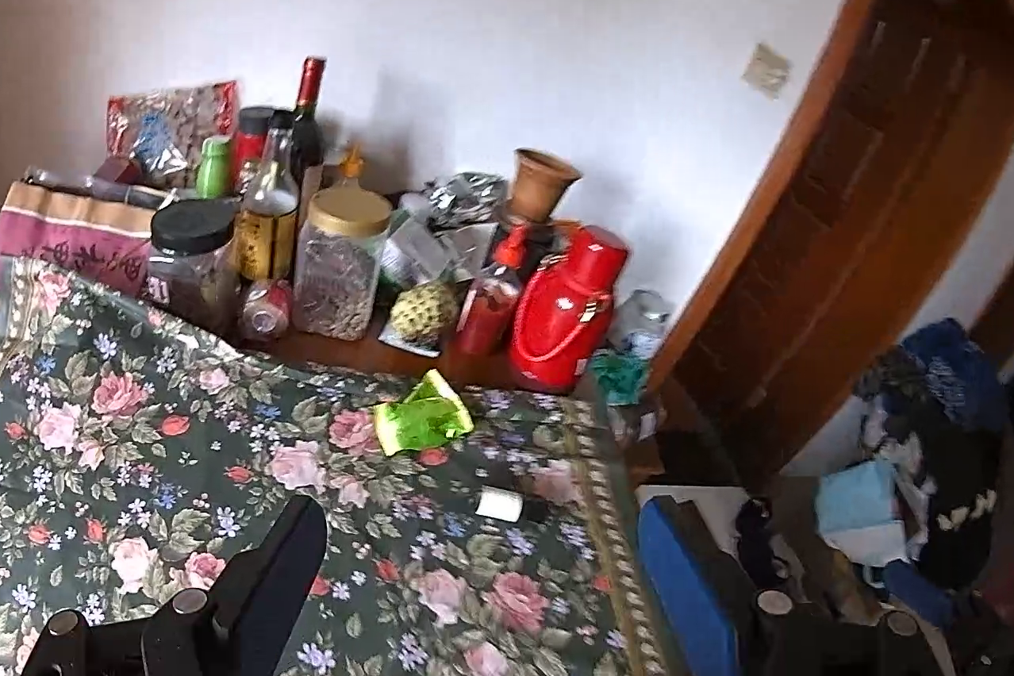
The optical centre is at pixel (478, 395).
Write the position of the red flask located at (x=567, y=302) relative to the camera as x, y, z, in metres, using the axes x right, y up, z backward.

(0.091, 0.077, -0.512)

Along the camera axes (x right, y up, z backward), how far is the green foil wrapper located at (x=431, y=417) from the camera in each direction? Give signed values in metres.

(-0.051, -0.042, -0.478)

